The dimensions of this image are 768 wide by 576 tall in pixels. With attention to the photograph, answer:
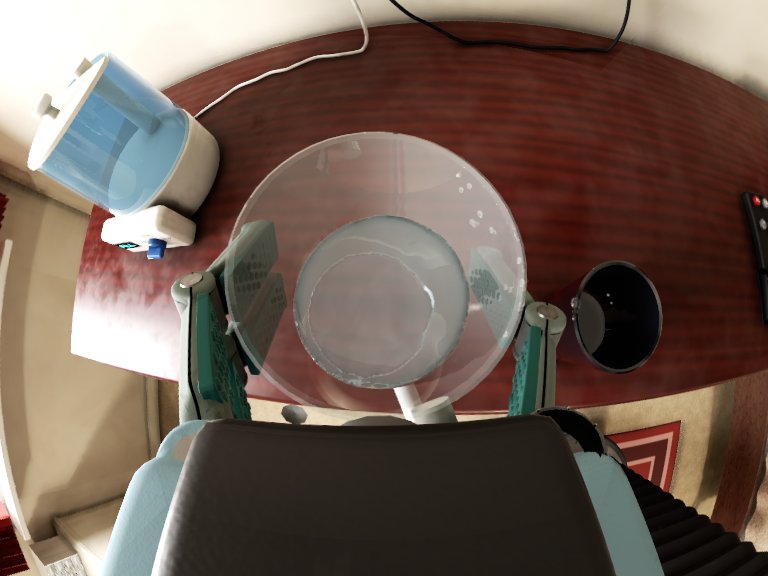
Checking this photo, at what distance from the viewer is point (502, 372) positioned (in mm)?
257

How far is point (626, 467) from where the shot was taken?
0.68 m

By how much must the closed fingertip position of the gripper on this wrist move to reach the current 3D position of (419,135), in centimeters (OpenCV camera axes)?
(4.1, -15.6, 17.8)

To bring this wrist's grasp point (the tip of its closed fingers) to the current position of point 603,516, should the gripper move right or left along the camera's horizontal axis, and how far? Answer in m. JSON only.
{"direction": "right", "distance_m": 0.034}

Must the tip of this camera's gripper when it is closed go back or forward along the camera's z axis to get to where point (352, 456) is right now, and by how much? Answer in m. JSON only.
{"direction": "back", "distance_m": 0.113}

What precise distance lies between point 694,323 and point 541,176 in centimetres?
23.3

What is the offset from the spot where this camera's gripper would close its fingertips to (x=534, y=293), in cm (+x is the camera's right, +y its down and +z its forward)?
(13.7, 0.9, 13.2)

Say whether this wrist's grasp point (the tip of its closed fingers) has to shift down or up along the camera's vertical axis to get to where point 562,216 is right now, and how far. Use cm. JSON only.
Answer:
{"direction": "up", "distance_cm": 6.4}

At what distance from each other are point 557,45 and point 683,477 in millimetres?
1791

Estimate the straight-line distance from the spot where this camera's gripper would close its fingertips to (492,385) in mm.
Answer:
181

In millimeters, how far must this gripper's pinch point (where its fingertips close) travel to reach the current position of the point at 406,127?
249

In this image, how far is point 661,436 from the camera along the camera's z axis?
925mm

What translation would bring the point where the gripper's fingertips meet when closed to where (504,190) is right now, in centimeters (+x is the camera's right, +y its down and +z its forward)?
(12.0, -9.0, 15.2)

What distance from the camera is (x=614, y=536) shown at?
0.03 m

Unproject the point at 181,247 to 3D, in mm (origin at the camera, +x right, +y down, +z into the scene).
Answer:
(-250, -50, 340)

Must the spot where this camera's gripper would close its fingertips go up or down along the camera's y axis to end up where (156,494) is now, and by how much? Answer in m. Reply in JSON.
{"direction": "down", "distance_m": 0.034}

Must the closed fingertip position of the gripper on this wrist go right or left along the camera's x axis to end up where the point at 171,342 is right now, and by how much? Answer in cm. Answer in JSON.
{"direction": "left", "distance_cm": 24.8}

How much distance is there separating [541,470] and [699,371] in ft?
1.26

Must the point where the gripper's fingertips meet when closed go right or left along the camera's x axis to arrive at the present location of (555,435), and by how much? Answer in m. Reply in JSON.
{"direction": "right", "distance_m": 0.017}

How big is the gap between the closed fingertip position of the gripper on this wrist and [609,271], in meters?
0.16
